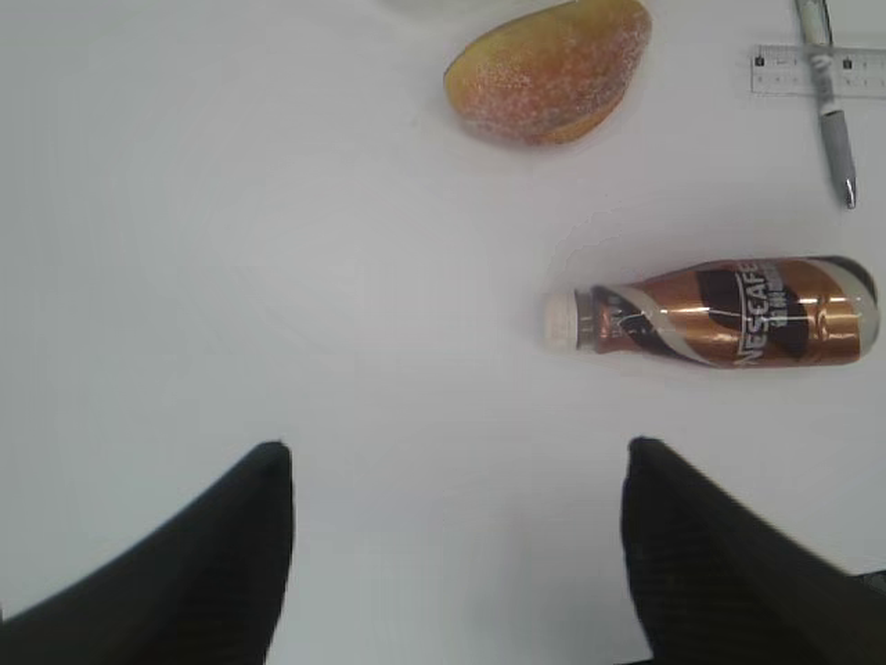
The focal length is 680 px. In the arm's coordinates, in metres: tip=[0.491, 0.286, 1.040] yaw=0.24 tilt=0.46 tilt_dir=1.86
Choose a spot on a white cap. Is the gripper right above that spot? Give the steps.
White cap: at (561, 311)
Where the gripper would land: (463, 408)
Error right in the picture ≈ 0.052 m
Error up in the picture ≈ 0.053 m
Picture right, in the arm's axes = (cos(yaw), sin(yaw)) = (cos(0.24), sin(0.24)) = (0.971, 0.238)
Picture up, in the arm's axes = (-sin(yaw), cos(yaw)) = (-0.238, 0.971)
Move = error right · picture right + error up · picture up = 0.052 · (0.971, 0.238) + 0.053 · (-0.238, 0.971) = (0.038, 0.064) m
Target = tip + move = (0.491, 0.286) + (0.038, 0.064) = (0.529, 0.350) m
Length of the move = √(0.038² + 0.064²) = 0.074 m
Lined up (within 0.02 m)? 0.074 ≥ 0.02, so no
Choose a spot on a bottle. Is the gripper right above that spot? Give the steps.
Bottle: at (757, 312)
Where the gripper would land: (463, 408)
Error right in the picture ≈ 0.146 m
Error up in the picture ≈ 0.052 m
Picture right, in the arm's axes = (cos(yaw), sin(yaw)) = (cos(0.24), sin(0.24)) = (0.971, 0.238)
Picture up, in the arm's axes = (-sin(yaw), cos(yaw)) = (-0.238, 0.971)
Move = error right · picture right + error up · picture up = 0.146 · (0.971, 0.238) + 0.052 · (-0.238, 0.971) = (0.129, 0.085) m
Target = tip + move = (0.491, 0.286) + (0.129, 0.085) = (0.620, 0.371) m
Length of the move = √(0.129² + 0.085²) = 0.154 m
Lined up (within 0.02 m)? 0.154 ≥ 0.02, so no
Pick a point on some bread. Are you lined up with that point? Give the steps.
Bread: at (548, 75)
Where the gripper would land: (463, 408)
Error right in the picture ≈ 0.043 m
Error up in the picture ≈ 0.170 m
Picture right, in the arm's axes = (cos(yaw), sin(yaw)) = (cos(0.24), sin(0.24)) = (0.971, 0.238)
Picture up, in the arm's axes = (-sin(yaw), cos(yaw)) = (-0.238, 0.971)
Move = error right · picture right + error up · picture up = 0.043 · (0.971, 0.238) + 0.170 · (-0.238, 0.971) = (0.001, 0.175) m
Target = tip + move = (0.491, 0.286) + (0.001, 0.175) = (0.492, 0.461) m
Length of the move = √(0.001² + 0.175²) = 0.175 m
Lined up (within 0.02 m)? 0.175 ≥ 0.02, so no
